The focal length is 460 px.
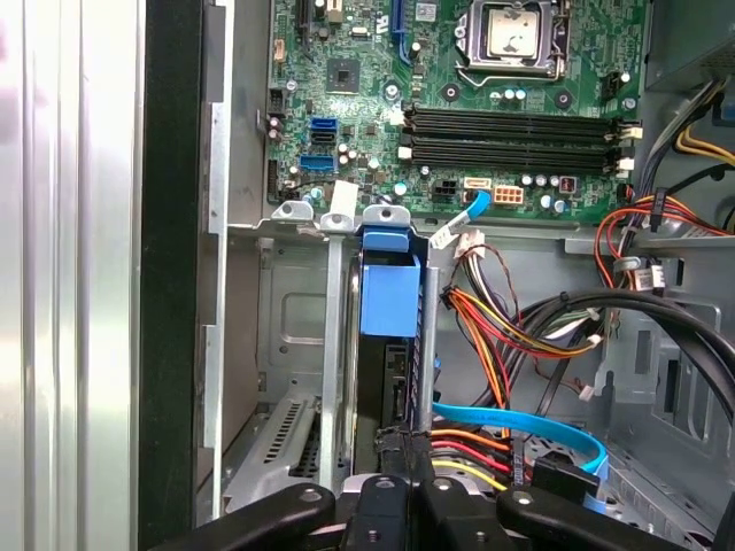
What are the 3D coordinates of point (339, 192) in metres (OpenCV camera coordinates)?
(-0.015, -0.049, 0.254)

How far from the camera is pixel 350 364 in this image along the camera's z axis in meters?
0.177

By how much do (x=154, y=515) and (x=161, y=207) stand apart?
0.353 feet

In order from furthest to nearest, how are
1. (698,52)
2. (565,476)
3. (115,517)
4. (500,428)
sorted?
(115,517) > (698,52) > (500,428) > (565,476)

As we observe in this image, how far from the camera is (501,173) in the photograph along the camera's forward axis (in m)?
0.302

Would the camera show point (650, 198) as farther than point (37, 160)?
No

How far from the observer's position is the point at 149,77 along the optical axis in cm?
14.8

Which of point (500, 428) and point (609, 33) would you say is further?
point (609, 33)

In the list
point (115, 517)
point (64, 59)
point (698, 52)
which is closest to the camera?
point (698, 52)

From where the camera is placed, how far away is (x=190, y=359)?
0.506ft

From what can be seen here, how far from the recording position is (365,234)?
163 mm

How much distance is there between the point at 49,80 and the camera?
31.8 cm

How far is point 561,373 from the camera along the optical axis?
31.0 cm

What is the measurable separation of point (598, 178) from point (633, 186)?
2.2 centimetres

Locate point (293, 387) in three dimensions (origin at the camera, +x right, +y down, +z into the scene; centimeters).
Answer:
(-5.3, 7.7, 32.7)

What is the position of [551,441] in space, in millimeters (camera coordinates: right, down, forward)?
(84, 73, 205)

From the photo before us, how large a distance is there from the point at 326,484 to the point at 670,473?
20.6cm

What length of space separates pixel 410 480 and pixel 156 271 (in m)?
0.105

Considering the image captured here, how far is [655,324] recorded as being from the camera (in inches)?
10.46

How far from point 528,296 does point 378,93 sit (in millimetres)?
173

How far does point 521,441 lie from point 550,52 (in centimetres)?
25.0

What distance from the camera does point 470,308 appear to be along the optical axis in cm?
26.4

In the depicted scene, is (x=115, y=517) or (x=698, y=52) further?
(x=115, y=517)
